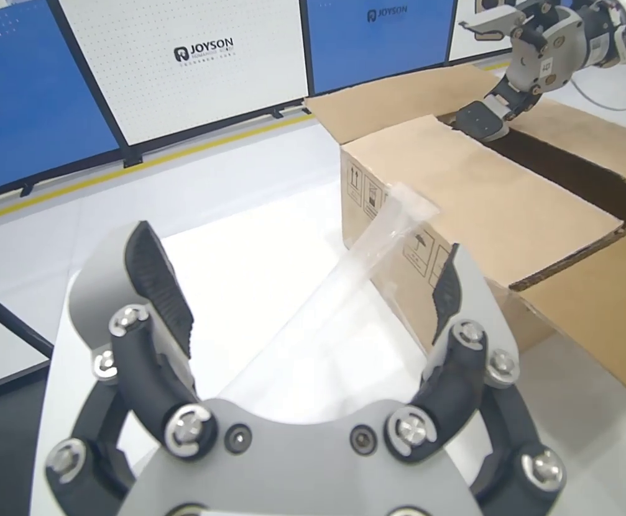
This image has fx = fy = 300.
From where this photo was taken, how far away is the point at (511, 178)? 25.2 centimeters
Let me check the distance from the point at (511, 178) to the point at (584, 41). 14.9 centimeters
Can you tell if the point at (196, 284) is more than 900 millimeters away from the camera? No
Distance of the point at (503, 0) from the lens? 28.8 centimeters
